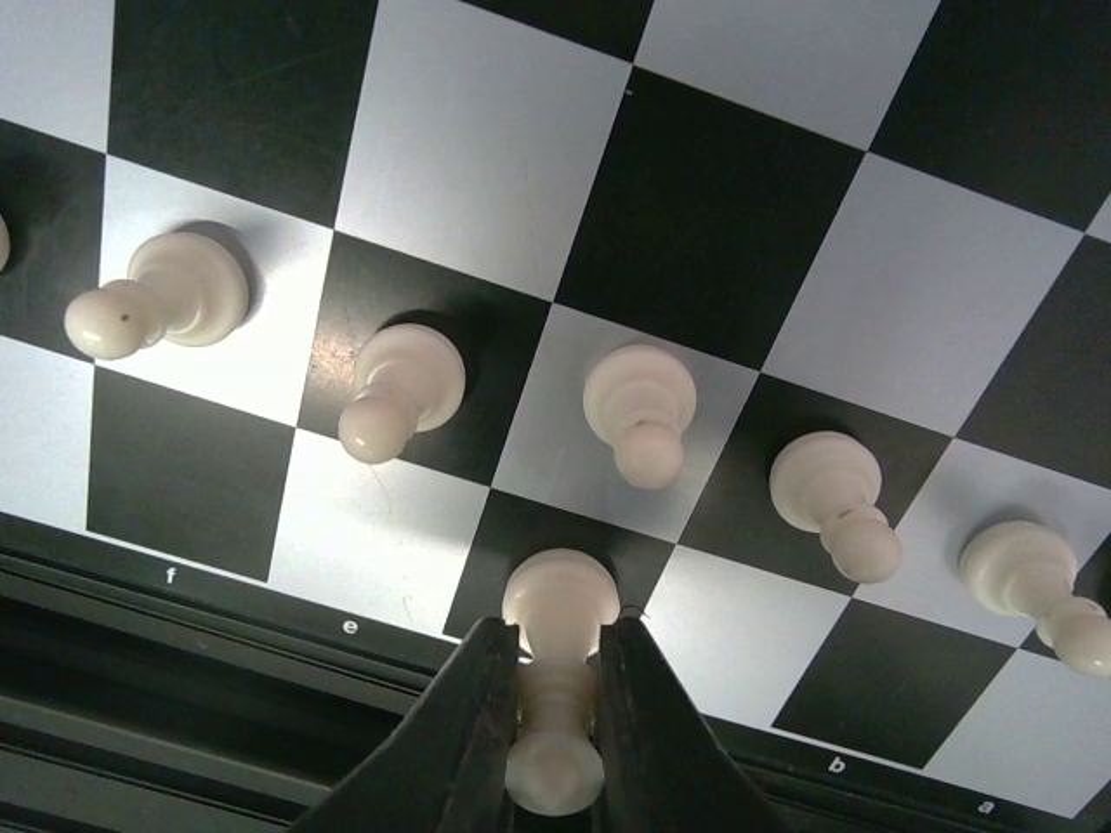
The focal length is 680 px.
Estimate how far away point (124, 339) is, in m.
0.08
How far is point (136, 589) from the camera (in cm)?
12.0
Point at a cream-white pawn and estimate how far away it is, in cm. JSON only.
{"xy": [183, 294], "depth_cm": 8.6}
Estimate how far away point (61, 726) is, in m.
0.16
